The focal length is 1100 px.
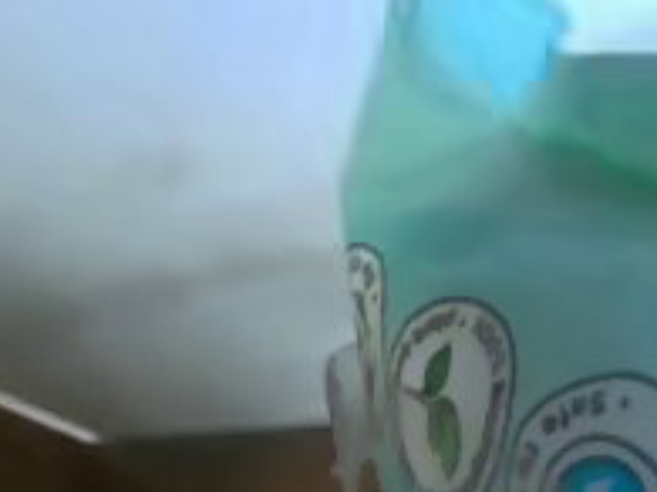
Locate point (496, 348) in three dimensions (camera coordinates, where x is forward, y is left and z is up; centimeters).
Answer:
(9.0, -1.4, -0.8)

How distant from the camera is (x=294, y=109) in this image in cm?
33.6

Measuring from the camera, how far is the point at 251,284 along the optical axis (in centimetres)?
46.8

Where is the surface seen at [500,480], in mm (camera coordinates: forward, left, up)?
(83, -13, -18)

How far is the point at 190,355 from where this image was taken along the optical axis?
0.57 meters

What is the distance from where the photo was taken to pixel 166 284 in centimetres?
50.1

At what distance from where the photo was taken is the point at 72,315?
1.903ft

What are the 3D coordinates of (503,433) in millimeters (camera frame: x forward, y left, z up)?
(85, -14, -15)

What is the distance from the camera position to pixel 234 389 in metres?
0.60

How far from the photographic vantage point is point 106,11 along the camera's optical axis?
32.8 cm

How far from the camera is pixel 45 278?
542mm

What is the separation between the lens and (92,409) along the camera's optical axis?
0.74 metres
